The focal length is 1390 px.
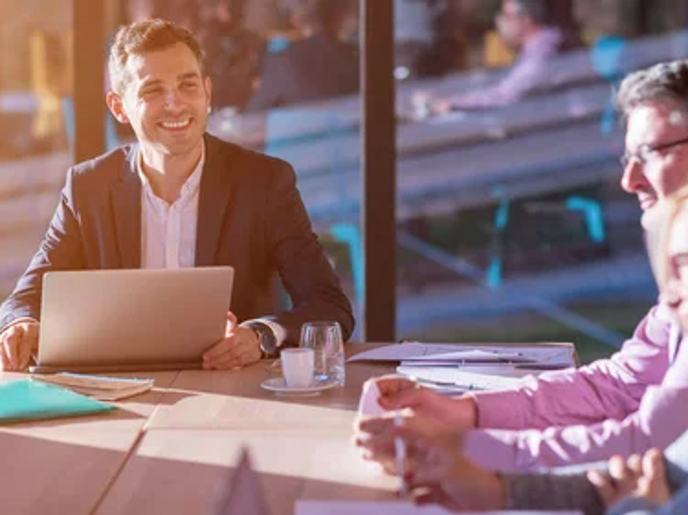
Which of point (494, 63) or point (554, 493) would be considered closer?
point (554, 493)

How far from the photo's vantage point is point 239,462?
160 centimetres

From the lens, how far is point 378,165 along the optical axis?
16.1 feet

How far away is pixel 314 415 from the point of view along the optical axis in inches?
98.2

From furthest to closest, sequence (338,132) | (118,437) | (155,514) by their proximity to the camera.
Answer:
(338,132) > (118,437) > (155,514)

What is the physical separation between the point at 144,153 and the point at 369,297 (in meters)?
1.48

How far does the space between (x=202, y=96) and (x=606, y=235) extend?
3501mm

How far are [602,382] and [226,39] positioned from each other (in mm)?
3329

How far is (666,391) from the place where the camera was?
2.13 m

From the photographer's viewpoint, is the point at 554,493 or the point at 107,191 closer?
the point at 554,493

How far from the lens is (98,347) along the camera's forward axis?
292 cm

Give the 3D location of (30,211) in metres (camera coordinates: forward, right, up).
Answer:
(6.33, -1.43, 0.21)

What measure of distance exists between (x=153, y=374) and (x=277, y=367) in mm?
264

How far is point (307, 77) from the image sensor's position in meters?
5.80

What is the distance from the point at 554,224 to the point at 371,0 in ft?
7.35

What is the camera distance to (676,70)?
91.6 inches

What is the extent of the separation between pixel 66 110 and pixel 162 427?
4084 mm

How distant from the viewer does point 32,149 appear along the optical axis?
6232 mm

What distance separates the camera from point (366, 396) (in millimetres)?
2350

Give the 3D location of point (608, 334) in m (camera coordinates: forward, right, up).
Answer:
(6.85, 1.30, -0.38)

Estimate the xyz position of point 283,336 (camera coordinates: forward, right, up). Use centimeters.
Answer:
(320, -14, -18)

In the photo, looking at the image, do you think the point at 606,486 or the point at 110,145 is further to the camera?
the point at 110,145

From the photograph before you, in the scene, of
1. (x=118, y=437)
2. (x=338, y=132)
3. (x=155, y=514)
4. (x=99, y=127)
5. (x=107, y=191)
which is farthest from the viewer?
(x=338, y=132)
